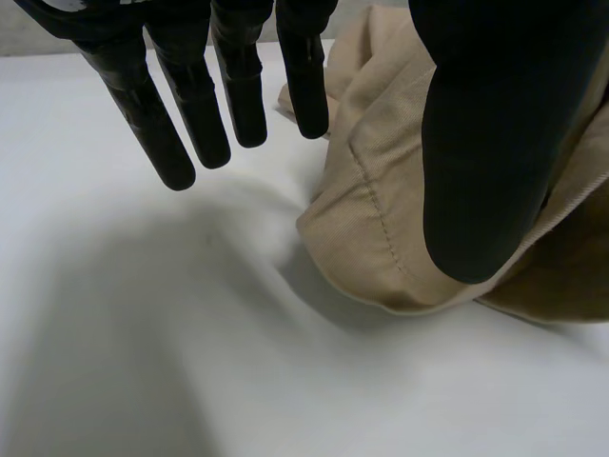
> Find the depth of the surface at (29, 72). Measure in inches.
17.1in
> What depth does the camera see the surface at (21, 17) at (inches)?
19.1in
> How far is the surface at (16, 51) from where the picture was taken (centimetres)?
49.8cm
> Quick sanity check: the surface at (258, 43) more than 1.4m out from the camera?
no
